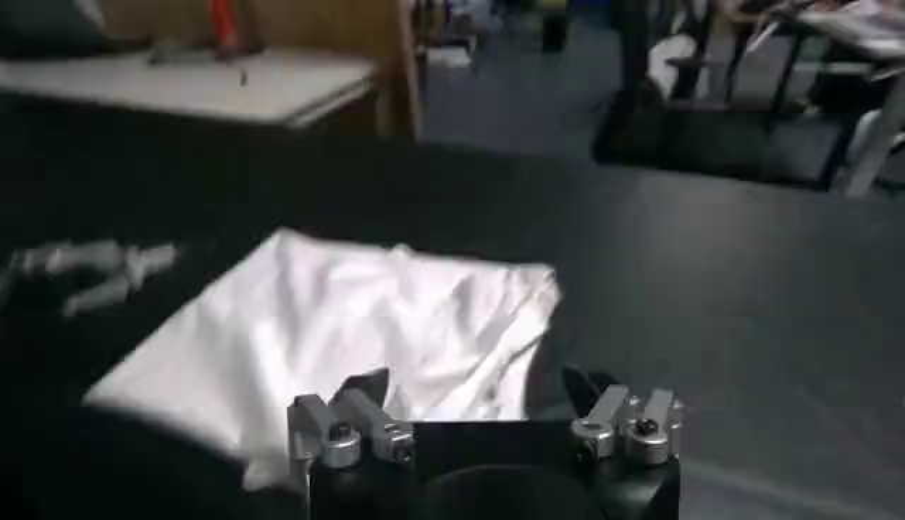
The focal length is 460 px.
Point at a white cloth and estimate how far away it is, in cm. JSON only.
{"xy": [328, 311], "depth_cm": 39.1}
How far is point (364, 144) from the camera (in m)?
0.764
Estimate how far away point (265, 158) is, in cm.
72.5
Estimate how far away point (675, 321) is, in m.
0.402
